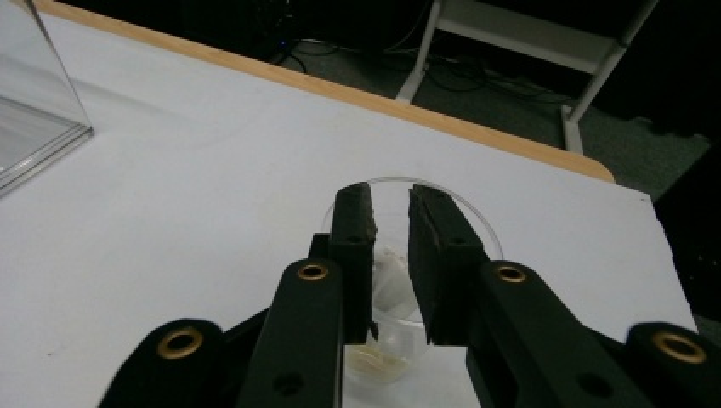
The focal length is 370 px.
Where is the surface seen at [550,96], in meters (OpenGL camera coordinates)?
(0.983, 0.556, -1.899)

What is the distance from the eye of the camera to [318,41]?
6.319 ft

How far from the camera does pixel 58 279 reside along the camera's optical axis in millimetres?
209

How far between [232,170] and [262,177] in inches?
0.96

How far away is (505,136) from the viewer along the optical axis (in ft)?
1.324

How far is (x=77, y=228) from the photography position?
233 mm

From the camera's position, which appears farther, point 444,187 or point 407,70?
point 407,70

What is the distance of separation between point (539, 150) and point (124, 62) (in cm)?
43.6

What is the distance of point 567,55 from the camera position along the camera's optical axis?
5.056ft

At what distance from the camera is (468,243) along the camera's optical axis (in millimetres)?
78

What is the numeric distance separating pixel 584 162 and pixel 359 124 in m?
0.248

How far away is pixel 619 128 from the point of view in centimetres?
182.4

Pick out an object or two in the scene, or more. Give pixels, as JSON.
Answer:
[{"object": "small clear glass cup", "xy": [391, 337]}]

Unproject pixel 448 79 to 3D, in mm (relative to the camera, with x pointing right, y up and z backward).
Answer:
(446, 630, -1863)

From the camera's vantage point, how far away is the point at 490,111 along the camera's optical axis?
5.634ft

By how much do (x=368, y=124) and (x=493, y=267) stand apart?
28.9 centimetres

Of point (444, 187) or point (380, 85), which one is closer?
point (444, 187)

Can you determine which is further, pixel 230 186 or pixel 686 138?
pixel 686 138
